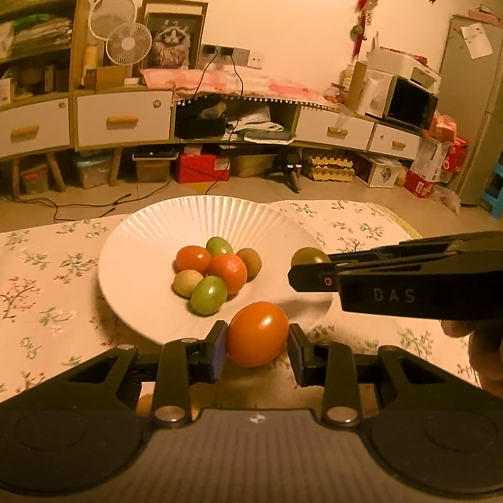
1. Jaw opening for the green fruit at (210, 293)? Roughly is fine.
around 3 cm
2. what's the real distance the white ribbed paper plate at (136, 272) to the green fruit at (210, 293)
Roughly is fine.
around 7 cm
